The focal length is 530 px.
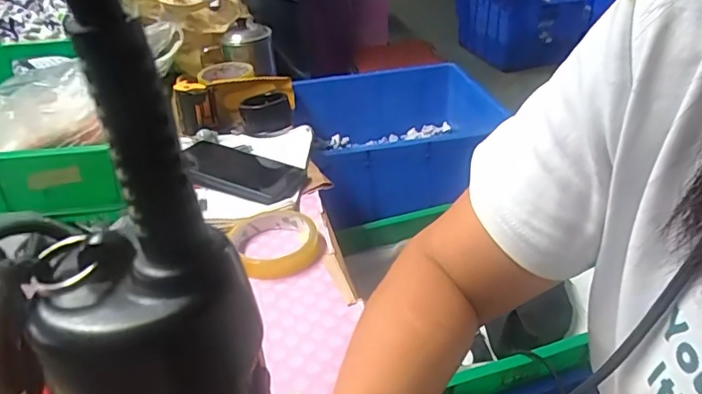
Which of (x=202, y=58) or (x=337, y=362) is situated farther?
(x=202, y=58)

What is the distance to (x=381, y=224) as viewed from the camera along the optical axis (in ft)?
3.261

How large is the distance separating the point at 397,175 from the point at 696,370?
2.908ft

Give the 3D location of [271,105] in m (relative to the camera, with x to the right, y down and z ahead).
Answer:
(-0.116, -0.134, 0.775)

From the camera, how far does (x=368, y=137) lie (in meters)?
1.562

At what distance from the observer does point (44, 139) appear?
67.5cm

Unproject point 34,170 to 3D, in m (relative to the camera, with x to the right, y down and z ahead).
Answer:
(-0.328, -0.027, 0.550)

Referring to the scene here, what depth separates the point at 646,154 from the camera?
23.8cm

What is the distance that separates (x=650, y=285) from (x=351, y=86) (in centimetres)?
132.9

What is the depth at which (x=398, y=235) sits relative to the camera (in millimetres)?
1012

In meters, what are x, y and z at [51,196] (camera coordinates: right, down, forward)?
(-0.323, 0.000, 0.573)

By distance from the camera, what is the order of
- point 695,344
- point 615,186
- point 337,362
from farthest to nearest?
point 337,362 → point 615,186 → point 695,344

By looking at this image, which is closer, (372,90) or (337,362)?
(337,362)

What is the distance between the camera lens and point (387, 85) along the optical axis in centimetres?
155.0

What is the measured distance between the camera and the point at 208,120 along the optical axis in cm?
81.5

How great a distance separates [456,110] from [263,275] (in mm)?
1205

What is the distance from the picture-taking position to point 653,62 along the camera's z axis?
22.7 centimetres

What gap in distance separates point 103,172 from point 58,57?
57.9 cm

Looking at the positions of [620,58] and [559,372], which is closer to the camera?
[620,58]

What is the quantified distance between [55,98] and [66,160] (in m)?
0.273

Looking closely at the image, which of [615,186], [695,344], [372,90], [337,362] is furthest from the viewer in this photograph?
[372,90]

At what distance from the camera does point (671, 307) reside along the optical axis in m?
0.239

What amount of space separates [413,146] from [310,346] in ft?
2.412
